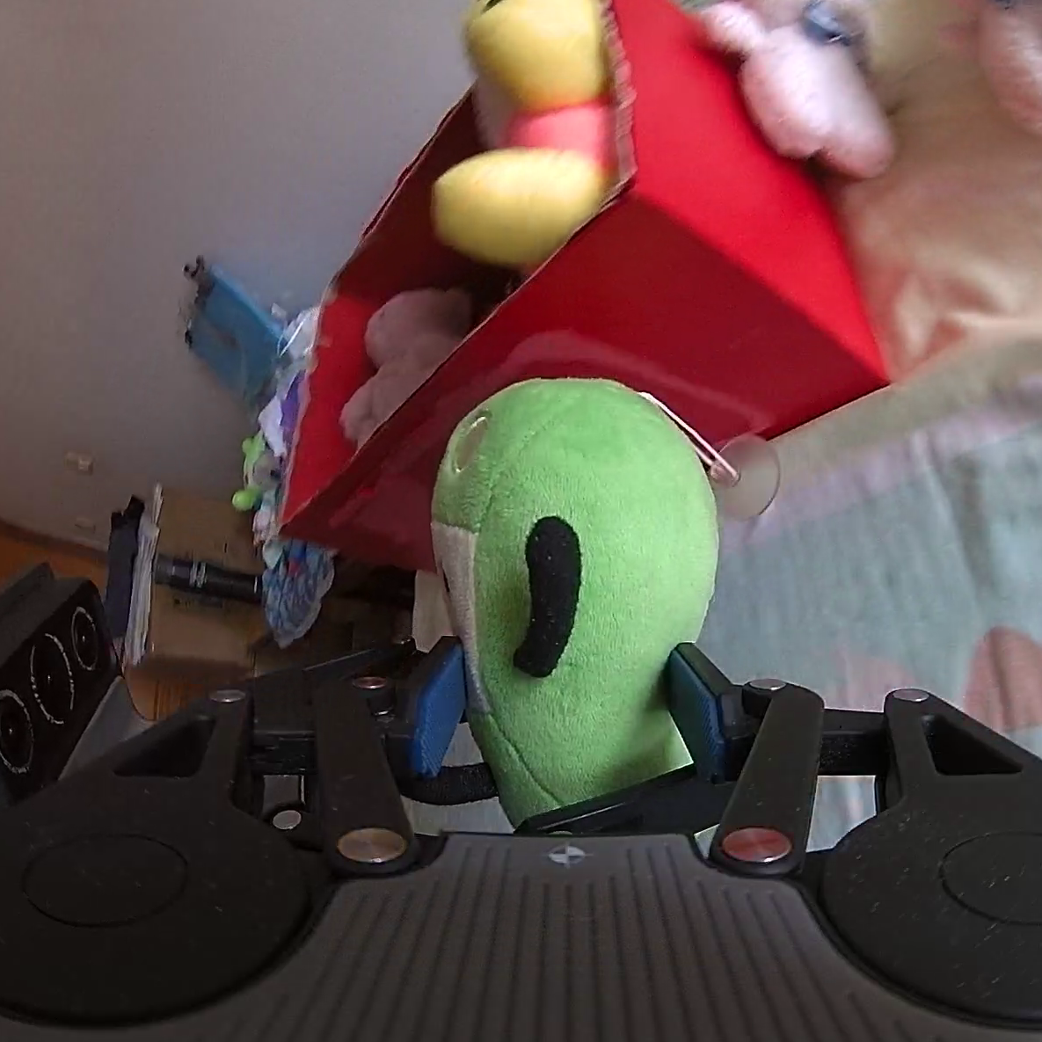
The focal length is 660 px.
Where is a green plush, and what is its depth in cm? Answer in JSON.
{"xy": [576, 541], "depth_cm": 11.3}
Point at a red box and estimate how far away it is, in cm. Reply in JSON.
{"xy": [708, 291], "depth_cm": 17.2}
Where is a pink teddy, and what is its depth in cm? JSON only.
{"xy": [1031, 29], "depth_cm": 13.5}
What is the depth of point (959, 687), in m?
0.165
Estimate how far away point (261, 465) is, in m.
1.001
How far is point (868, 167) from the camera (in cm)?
22.1
